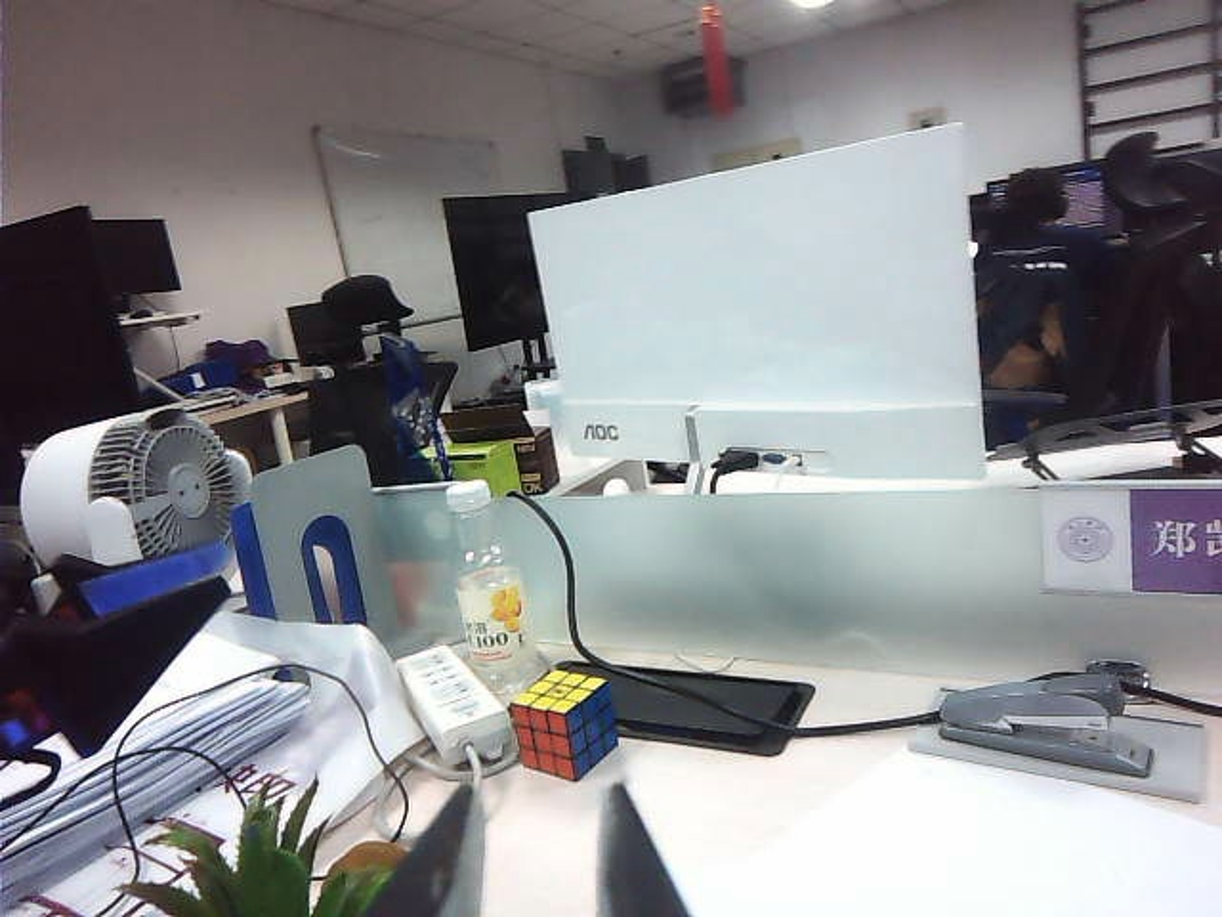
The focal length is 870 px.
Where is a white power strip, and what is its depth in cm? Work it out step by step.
Position in the image: (449, 703)
Edges: (423, 727), (487, 689)
Size in the image = sqrt((487 - 423)^2 + (727 - 689)^2) = 74 px
Real size: about 6.1 cm
Distance from the camera = focal length * real size / size in the image = 870 * 6.1 / 74 = 71.7 cm
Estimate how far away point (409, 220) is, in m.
5.437
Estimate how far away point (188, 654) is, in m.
0.836
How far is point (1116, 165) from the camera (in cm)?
145.2
